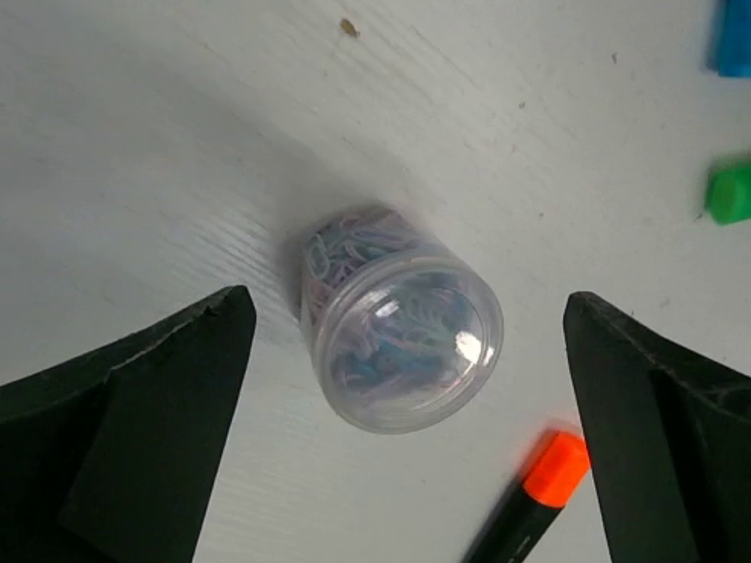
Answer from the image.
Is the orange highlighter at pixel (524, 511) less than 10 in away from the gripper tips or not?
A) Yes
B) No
A
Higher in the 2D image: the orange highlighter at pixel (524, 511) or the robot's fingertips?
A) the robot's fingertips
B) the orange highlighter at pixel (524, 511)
A
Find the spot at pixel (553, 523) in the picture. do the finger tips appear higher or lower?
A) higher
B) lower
A
